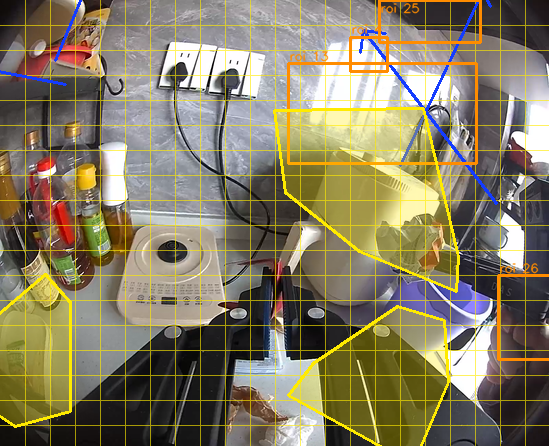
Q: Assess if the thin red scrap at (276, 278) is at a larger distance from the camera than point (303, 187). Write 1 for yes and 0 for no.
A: 0
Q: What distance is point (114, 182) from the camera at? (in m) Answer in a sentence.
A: The z-distance from the camera to point (114, 182) is 0.276 m.
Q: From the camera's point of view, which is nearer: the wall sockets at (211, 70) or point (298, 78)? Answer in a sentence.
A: In this photo, of the wall sockets at (211, 70) and point (298, 78), the one closer to the camera is the wall sockets at (211, 70).
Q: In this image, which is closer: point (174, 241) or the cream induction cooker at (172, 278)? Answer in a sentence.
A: Looking at point (174, 241) and the cream induction cooker at (172, 278), what sits nearer the lens is the cream induction cooker at (172, 278).
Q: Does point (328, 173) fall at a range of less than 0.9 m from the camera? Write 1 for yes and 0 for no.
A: 1
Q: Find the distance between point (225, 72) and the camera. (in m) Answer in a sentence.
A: From where the picture was taken, point (225, 72) is about 0.290 m away.
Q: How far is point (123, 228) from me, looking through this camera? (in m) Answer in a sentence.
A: Point (123, 228) sits 0.324 m from the camera.
